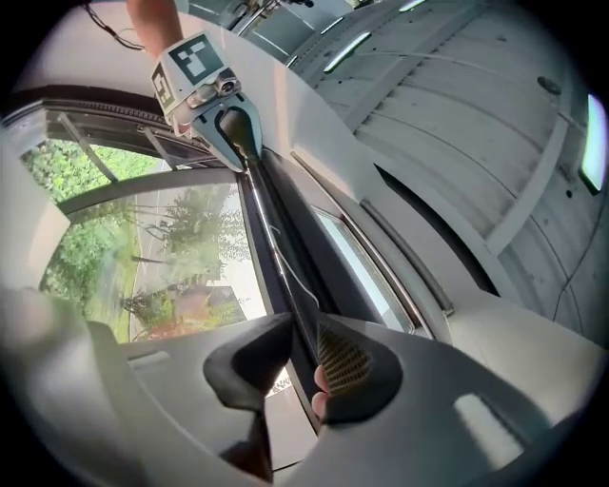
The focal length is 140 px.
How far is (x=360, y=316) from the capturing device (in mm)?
135

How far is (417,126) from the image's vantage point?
89.6 centimetres

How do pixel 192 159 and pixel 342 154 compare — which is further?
pixel 342 154

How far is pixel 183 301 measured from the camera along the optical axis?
6.39 inches

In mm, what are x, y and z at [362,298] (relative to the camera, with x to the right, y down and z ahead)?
(63, 58, 145)

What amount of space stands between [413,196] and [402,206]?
0.206 metres

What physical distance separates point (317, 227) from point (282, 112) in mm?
402

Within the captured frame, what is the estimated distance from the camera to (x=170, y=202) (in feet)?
0.909

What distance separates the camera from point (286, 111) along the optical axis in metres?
0.344

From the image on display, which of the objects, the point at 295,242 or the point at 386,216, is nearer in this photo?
the point at 295,242

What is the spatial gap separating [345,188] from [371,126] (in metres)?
1.254

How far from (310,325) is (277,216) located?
0.515 feet

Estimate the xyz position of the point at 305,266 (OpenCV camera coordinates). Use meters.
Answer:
(0.003, 0.027, 0.169)

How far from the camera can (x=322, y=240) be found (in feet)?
0.620

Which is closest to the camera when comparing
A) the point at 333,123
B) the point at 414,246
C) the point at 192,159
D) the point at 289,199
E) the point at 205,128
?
the point at 205,128

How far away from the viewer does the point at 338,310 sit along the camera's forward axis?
0.466ft

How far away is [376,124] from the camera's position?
1.210 m
